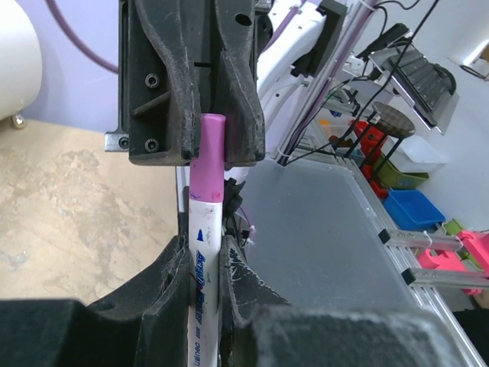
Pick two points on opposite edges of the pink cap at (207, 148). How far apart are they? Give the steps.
True size ≈ 3.0 cm
Edges: (206, 202), (208, 114)
Apparent size = √((208 - 206)² + (202 - 114)²) = 88 px
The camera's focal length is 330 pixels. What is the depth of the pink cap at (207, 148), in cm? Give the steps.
Depth = focal length · true size / apparent size = 330 · 3.0 / 88 = 11.2 cm
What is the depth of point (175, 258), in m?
0.11
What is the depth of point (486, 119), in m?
2.37
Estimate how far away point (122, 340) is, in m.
0.05
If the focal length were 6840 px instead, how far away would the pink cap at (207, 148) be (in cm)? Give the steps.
Depth = focal length · true size / apparent size = 6840 · 3.0 / 88 = 233.2 cm
